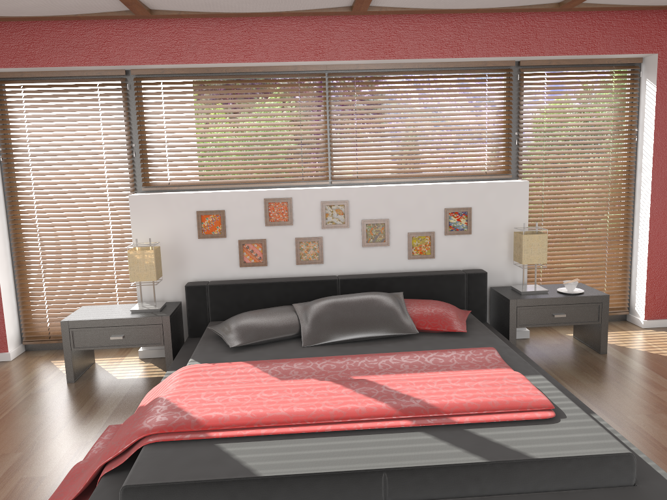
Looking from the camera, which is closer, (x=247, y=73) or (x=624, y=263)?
(x=247, y=73)

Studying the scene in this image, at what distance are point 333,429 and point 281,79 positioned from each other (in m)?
2.85

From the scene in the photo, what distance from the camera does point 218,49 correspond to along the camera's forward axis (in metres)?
4.07

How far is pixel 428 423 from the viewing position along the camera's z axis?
2.35 metres

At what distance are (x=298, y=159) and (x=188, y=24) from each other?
3.98 feet

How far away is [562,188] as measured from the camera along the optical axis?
180 inches

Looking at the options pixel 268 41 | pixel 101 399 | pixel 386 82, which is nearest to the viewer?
pixel 101 399

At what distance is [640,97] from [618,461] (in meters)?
3.40

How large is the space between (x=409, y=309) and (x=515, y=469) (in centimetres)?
169

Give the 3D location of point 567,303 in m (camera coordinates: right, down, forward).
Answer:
(1.60, 0.36, 3.95)

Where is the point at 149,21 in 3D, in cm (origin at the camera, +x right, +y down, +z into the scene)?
(-128, -159, 401)

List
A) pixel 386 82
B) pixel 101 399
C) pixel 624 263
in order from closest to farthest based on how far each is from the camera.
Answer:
pixel 101 399 < pixel 386 82 < pixel 624 263

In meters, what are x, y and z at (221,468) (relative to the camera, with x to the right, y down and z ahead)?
(-0.40, 0.79, 2.09)

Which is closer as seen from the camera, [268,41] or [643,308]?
[268,41]

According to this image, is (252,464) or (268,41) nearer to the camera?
(252,464)

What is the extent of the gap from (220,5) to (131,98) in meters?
1.20

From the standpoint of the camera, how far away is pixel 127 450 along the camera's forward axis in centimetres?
236

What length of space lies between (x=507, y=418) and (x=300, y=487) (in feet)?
2.96

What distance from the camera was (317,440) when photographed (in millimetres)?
2274

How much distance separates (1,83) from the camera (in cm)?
417

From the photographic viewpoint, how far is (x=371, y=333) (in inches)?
137

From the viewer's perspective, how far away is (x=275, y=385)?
2.72 metres

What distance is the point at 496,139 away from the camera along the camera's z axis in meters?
4.48
